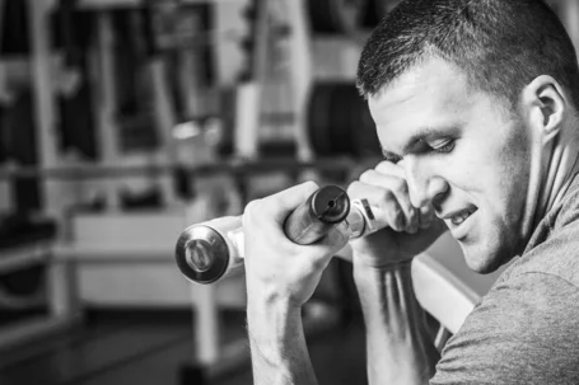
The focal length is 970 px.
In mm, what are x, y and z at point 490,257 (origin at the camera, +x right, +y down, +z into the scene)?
(198, 64, 948)

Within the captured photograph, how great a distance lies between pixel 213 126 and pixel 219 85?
331 mm

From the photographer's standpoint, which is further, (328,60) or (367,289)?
(328,60)

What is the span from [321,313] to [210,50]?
1633 millimetres

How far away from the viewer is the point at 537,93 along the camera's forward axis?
35.2 inches

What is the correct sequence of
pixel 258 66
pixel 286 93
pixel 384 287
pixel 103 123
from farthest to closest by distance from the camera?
pixel 286 93, pixel 103 123, pixel 258 66, pixel 384 287

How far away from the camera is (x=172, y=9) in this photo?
187 inches

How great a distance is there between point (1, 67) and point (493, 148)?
3698mm

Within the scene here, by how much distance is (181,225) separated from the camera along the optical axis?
175 inches

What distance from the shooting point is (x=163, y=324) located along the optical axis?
172 inches

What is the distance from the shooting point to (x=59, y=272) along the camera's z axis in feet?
14.5

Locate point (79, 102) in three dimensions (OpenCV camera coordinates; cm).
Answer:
(-94, -41, 438)

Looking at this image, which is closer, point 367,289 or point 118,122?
point 367,289

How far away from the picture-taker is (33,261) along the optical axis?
4.23 m

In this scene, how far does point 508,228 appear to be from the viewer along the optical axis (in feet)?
3.06

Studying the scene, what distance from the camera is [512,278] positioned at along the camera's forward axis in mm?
783

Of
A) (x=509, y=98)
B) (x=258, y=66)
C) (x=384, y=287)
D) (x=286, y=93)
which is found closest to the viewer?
(x=509, y=98)

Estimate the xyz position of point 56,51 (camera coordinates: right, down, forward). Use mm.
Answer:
(-1059, -642, 4439)

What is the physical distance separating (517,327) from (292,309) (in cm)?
26

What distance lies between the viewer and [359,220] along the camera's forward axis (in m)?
1.04

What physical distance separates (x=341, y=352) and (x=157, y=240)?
118 centimetres

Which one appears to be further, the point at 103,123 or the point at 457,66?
the point at 103,123

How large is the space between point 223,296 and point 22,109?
4.06ft
